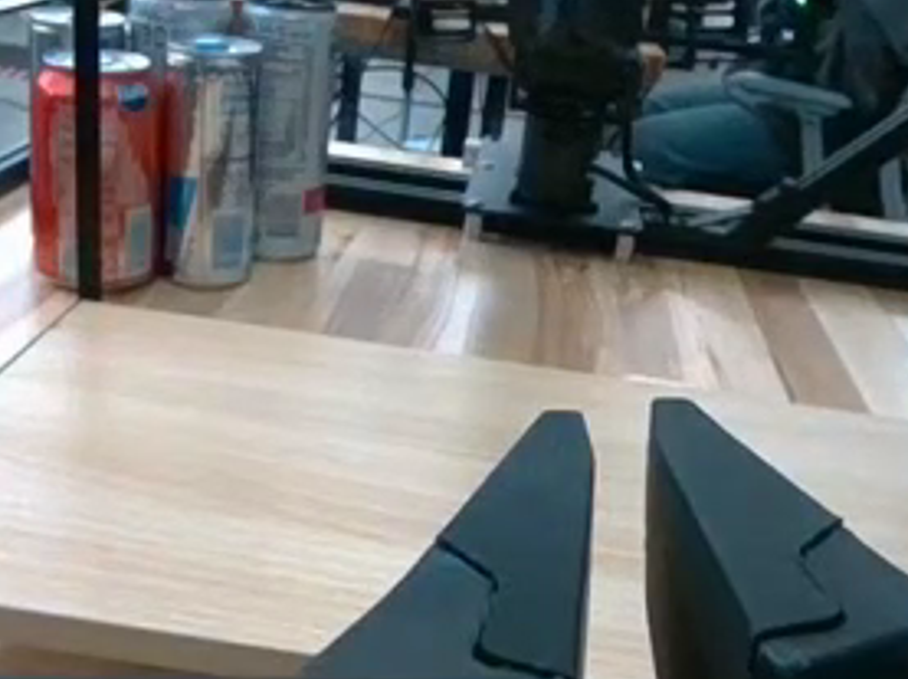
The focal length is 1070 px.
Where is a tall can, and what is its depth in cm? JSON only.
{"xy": [211, 67], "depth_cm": 56.3}
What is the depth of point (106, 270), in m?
0.578
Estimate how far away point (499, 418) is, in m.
0.416
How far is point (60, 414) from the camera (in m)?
0.371
